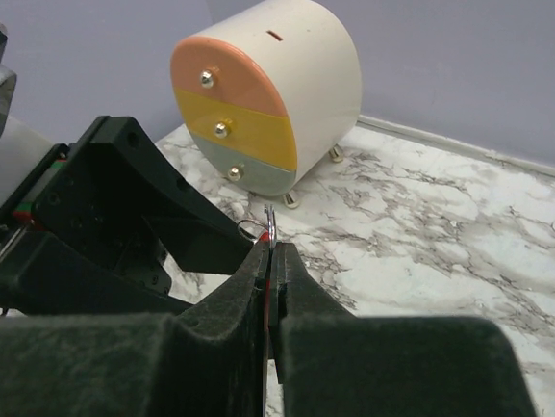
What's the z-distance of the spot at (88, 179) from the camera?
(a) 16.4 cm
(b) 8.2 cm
a

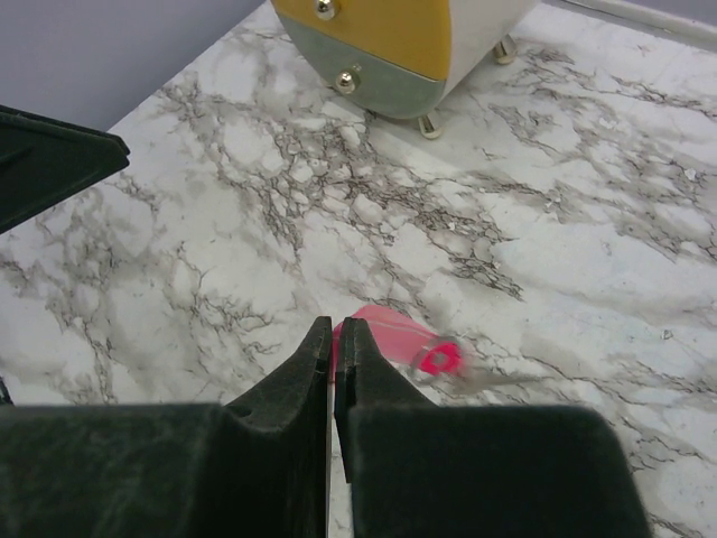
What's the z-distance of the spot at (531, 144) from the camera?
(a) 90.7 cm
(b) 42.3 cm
b

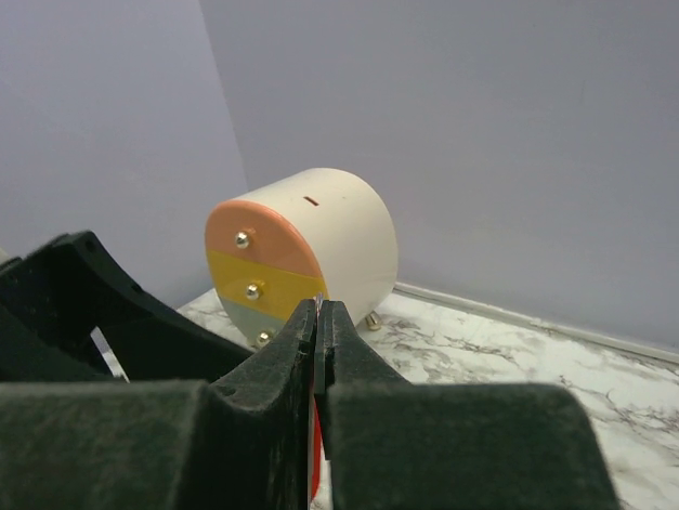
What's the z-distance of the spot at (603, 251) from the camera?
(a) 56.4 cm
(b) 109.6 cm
a

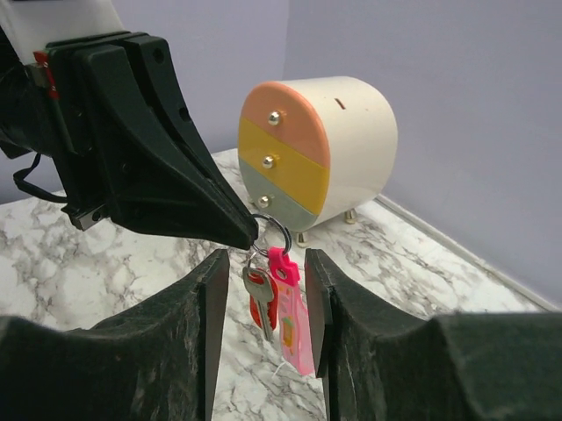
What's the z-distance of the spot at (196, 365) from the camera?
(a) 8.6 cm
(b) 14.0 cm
a

